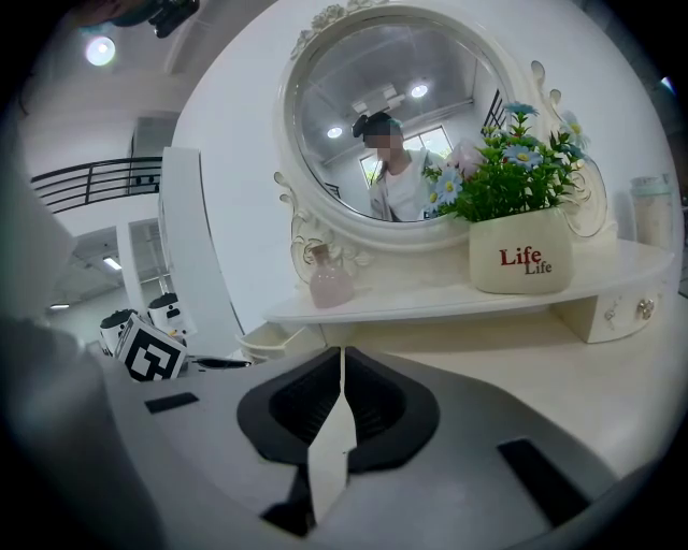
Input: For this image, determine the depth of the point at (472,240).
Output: 0.157 metres.
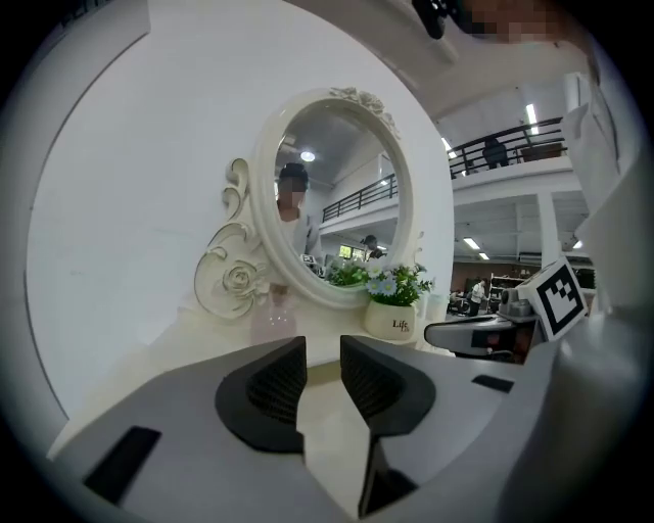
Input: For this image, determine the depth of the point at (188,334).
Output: 0.194 metres.
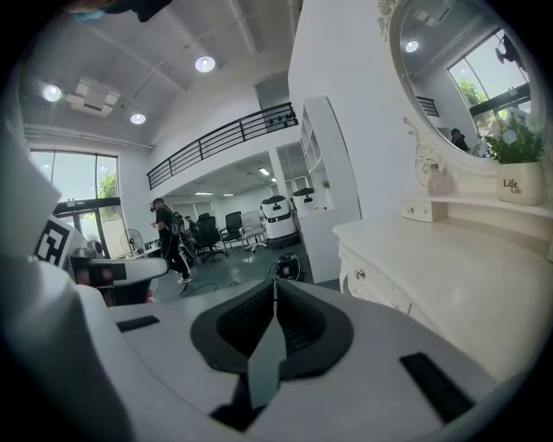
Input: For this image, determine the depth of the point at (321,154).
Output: 1.089 metres.
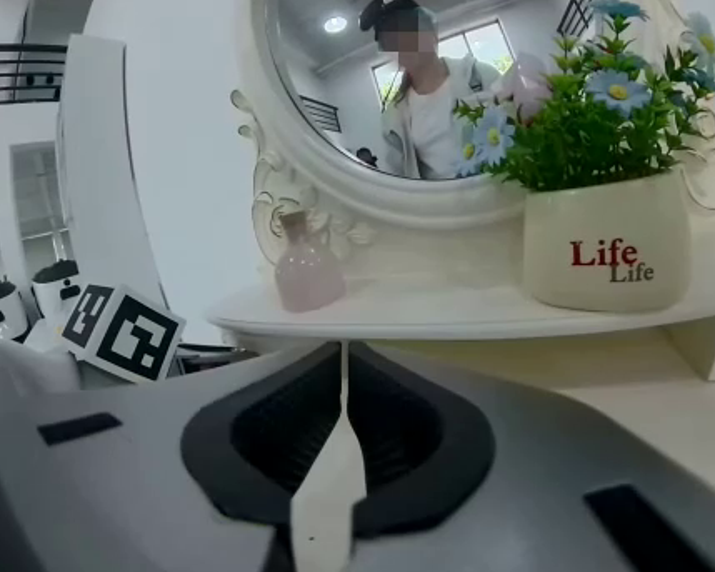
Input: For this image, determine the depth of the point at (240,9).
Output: 0.219 metres.
